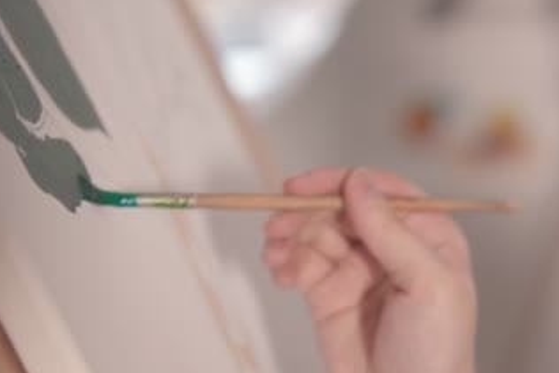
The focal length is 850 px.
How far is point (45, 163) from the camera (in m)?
0.34
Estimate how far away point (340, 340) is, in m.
0.46
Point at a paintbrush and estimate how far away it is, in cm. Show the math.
Position in the image: (278, 202)
Edges: (84, 195), (512, 205)
Apparent size = √((512 - 84)² + (205 - 195)²) = 428 px
Physical size ≈ 18.5 cm
Depth = focal length × physical size / apparent size = 850 × 18.5 / 428 = 36.7 cm
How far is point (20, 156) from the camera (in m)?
0.33
